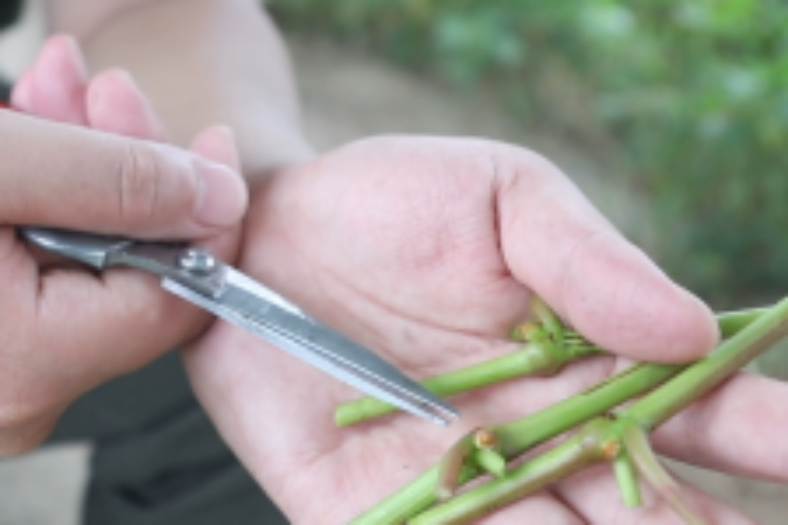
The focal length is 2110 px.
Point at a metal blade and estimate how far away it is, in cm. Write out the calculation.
Location: (313, 341)
Endpoints: (169, 278), (453, 418)
Apparent size = √((453 − 169)² + (418 − 278)²) = 317 px
Actual size ≈ 7.2 cm
Distance from the camera = focal length × actual size / apparent size = 2110 × 7.2 / 317 = 47.9 cm
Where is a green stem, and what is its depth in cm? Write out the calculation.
Location: (513, 369)
Endpoints: (337, 411), (761, 309)
Apparent size = √((761 − 337)² + (411 − 309)²) = 436 px
Actual size ≈ 10.1 cm
Distance from the camera = focal length × actual size / apparent size = 2110 × 10.1 / 436 = 48.9 cm
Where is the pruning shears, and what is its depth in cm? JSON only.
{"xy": [180, 267], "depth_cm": 48.9}
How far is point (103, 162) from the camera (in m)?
0.477
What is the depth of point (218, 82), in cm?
63.3
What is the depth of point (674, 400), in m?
0.465
